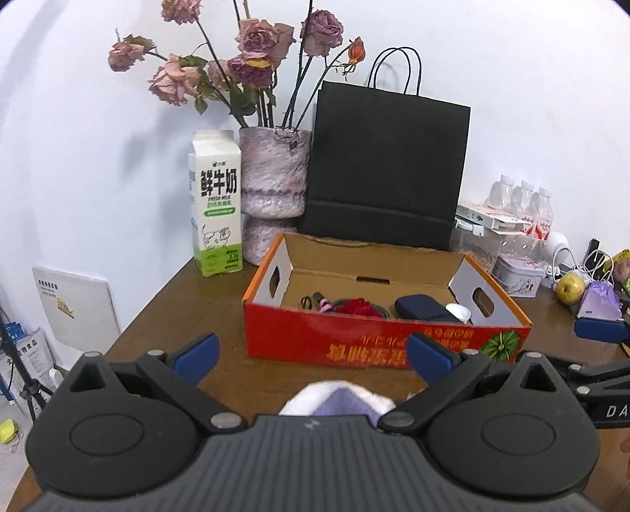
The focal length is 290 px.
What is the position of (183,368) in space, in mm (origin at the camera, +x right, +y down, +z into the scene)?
(-50, 41, 101)

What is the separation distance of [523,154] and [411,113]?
1.092ft

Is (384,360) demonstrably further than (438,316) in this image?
No

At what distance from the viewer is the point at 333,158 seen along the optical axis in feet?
1.460

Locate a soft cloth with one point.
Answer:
(338,398)

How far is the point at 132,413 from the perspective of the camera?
0.174ft

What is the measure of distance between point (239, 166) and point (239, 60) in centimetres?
16.7

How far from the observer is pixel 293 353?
11.60 inches

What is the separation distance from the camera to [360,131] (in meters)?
0.427

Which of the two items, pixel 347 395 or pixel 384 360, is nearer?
pixel 347 395

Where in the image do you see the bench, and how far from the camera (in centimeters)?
(221, 315), 37.1 centimeters

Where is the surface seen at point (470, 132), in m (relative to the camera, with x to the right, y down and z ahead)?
(0.327, -0.269, 0.505)

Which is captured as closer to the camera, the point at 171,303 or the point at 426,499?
the point at 426,499

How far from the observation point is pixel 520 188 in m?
0.524

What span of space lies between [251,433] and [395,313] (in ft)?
1.260

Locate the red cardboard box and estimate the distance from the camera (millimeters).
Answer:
[377, 347], 283 millimeters

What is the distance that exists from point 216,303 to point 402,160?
0.358m

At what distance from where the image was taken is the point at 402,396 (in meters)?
0.265

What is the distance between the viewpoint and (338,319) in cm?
27.0

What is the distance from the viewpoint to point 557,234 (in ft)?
1.724
